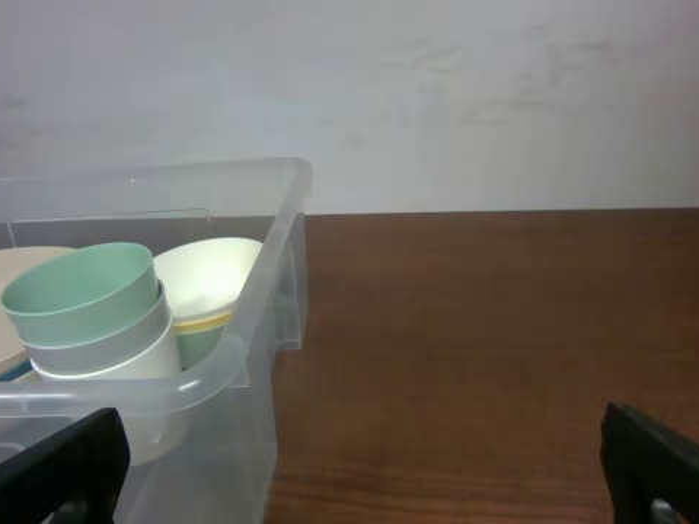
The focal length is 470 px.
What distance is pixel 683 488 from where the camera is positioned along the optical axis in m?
0.067

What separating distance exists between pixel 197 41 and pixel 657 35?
515 mm

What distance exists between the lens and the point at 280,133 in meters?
0.603

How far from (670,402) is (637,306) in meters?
0.115

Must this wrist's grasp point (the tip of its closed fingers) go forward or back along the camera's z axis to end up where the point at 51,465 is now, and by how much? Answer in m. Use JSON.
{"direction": "back", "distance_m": 0.019}

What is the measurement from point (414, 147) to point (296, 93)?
16.0cm

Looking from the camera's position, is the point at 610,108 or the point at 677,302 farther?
the point at 610,108

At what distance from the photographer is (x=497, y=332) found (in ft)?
1.286

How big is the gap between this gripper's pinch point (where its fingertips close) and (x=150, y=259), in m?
0.205

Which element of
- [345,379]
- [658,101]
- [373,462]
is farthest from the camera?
[658,101]

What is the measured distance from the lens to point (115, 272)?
0.292 m

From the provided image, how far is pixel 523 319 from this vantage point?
403 mm

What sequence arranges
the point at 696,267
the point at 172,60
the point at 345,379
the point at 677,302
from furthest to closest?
the point at 172,60 > the point at 696,267 > the point at 677,302 > the point at 345,379

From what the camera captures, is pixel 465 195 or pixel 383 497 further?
pixel 465 195

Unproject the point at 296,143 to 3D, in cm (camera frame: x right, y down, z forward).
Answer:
(-6.8, -15.2, 60.7)

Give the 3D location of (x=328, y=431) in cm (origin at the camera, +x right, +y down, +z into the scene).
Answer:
(-1.4, 11.4, 31.7)

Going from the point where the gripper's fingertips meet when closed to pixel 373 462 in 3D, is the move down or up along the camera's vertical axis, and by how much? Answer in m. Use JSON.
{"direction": "down", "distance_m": 0.090}

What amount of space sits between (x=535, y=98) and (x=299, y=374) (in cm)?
41.4

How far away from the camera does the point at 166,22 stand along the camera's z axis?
0.557 meters

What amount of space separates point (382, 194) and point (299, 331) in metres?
0.288

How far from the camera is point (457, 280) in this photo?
46.8 centimetres

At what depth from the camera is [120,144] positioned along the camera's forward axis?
642 millimetres

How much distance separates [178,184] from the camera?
41.5 centimetres

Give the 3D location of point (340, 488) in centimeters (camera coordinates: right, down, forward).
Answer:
(-0.5, 13.4, 28.0)

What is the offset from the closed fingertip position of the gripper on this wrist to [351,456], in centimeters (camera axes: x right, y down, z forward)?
(0.1, 8.8, 20.3)

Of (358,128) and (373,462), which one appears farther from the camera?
(358,128)

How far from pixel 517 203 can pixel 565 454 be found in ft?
1.255
